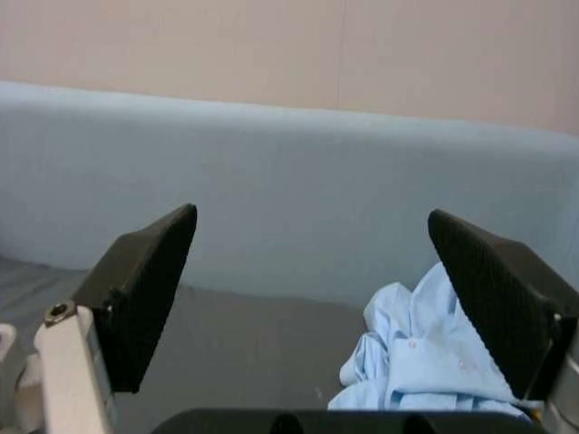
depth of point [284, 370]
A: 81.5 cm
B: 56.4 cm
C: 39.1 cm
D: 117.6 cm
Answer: B
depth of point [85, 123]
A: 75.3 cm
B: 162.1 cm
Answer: A
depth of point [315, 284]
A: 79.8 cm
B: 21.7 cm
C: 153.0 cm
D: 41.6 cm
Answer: A
